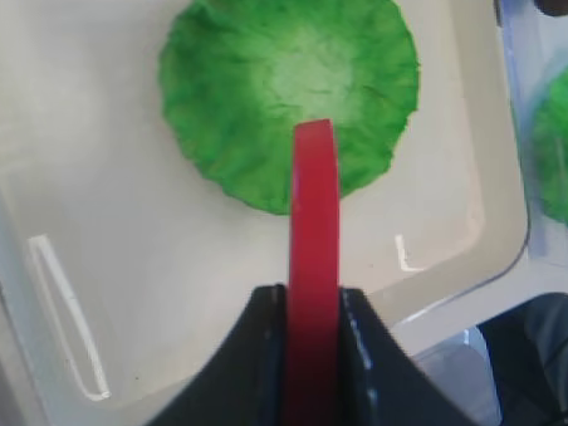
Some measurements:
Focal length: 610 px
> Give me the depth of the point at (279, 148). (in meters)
0.273 meters
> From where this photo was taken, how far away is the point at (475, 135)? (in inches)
13.3 inches
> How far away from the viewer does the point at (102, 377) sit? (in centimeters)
28.2 centimeters
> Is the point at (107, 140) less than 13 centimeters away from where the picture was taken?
No
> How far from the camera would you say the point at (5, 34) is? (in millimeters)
245 millimeters
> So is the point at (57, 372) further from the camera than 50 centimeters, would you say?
No
